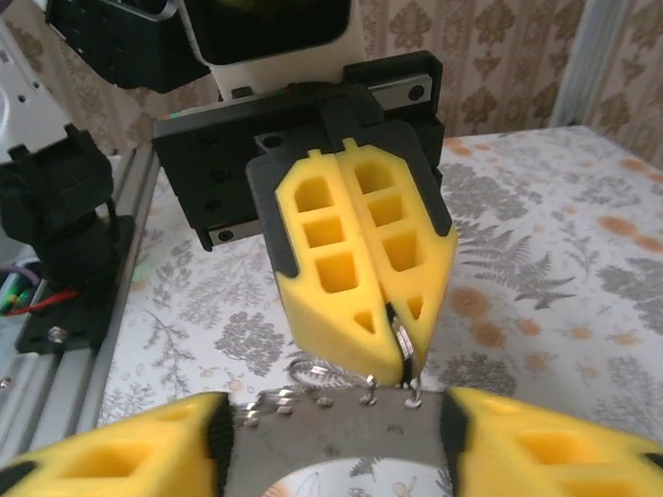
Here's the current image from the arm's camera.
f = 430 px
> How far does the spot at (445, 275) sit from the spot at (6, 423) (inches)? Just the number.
14.2
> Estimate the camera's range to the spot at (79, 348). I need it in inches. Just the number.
14.6
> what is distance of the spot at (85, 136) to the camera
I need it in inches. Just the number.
14.3
